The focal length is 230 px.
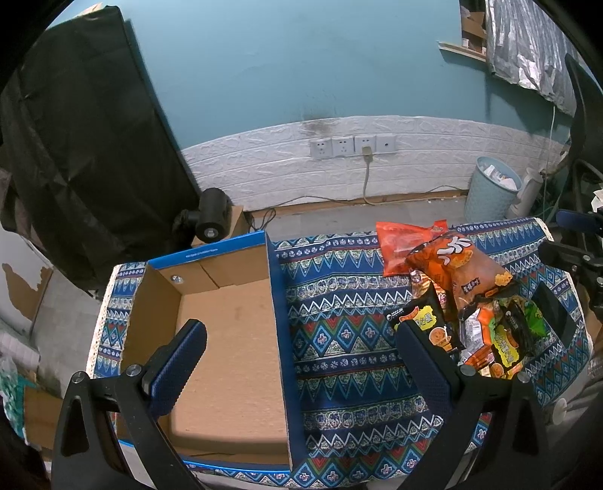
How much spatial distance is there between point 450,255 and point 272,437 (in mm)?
337

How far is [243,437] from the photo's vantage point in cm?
24.0

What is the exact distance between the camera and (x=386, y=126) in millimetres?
722

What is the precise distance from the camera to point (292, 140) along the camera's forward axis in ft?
2.563

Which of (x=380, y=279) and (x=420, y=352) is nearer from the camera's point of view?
(x=420, y=352)

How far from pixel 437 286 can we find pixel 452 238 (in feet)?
0.245

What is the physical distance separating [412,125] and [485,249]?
590 mm

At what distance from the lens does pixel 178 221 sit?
0.775 m

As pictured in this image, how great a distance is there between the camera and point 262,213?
104.8 centimetres

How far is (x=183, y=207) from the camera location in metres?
0.811

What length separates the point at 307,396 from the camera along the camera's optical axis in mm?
273

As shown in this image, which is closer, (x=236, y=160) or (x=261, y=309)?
(x=261, y=309)

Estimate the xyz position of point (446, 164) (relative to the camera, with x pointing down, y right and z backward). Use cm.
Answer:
(-39.7, 64.9, -82.3)

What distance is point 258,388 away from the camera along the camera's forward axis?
29.3 centimetres

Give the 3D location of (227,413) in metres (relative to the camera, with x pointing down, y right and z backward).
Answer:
(0.231, -0.106, -0.267)

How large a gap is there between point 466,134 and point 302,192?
78.2cm

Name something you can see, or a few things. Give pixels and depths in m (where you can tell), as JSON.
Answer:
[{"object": "black drape", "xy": [87, 150]}, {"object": "open blue cardboard box", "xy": [225, 339], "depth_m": 0.350}, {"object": "blue zigzag cloth", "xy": [339, 320], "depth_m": 0.321}, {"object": "small box", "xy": [237, 221], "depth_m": 0.924}]

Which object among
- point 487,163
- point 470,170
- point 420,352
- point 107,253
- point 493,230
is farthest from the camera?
point 470,170
